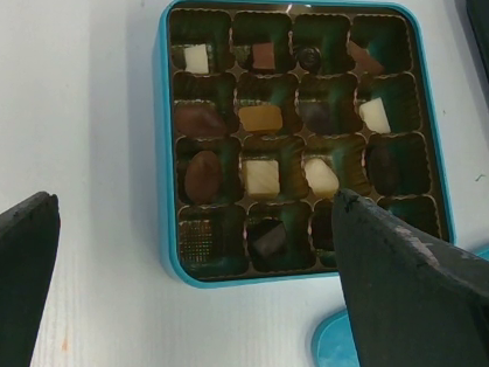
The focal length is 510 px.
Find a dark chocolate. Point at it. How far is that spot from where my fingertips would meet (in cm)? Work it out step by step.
Where the fingertips would meet: at (194, 200), depth ~ 14.9 cm
Dark chocolate: at (204, 171), depth ~ 33.3 cm
Forward = object depth - fingertip depth = 33.3 - 14.9 = 18.4 cm
Right of the fingertips ~ 0.5 cm
Down from the fingertips ~ 0.4 cm
Straight-line distance = sqrt(forward**2 + right**2 + down**2) = sqrt(18.4**2 + 0.5**2 + 0.4**2) = 18.4 cm
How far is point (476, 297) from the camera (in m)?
0.072
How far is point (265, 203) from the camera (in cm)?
33.4
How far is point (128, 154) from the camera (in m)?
0.353
